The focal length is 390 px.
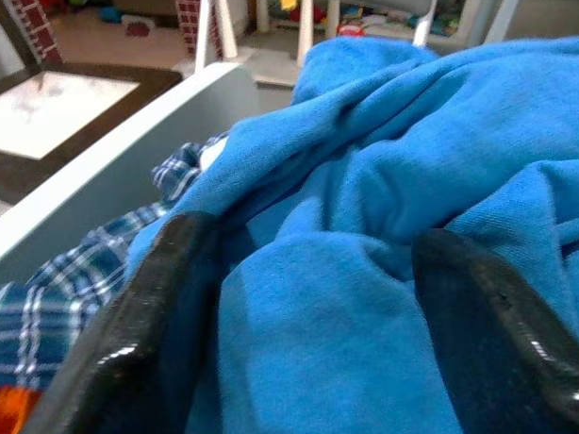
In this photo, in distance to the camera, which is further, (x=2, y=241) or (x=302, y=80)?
(x=2, y=241)

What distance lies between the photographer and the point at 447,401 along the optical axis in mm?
80

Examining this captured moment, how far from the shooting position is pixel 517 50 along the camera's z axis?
119 mm

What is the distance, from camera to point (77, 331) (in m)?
0.137

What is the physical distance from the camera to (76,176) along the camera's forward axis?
24.2 cm

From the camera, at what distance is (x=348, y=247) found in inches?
3.54

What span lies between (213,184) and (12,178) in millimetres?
644

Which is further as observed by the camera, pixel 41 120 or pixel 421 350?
pixel 41 120

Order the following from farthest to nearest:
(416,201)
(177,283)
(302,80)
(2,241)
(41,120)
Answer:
1. (41,120)
2. (2,241)
3. (302,80)
4. (416,201)
5. (177,283)

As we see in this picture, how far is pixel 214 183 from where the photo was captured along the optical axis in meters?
0.108

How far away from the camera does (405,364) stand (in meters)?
0.083

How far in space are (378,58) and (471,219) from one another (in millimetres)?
102

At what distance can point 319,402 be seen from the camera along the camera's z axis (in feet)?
0.252

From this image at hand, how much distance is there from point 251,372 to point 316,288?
0.073 feet

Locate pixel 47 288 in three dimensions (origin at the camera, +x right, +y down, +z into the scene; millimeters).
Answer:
(-93, 27, 147)

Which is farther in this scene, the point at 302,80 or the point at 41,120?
the point at 41,120

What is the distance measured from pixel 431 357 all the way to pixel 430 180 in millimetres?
43

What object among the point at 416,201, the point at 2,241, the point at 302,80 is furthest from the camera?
the point at 2,241

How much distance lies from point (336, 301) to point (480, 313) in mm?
29

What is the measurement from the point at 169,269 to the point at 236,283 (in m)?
0.022

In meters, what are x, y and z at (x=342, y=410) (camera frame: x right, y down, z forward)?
(0.011, 0.039, 0.077)

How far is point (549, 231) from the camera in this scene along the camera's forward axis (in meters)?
0.082

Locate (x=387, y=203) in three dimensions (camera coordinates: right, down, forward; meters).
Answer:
(0.027, -0.004, 0.106)
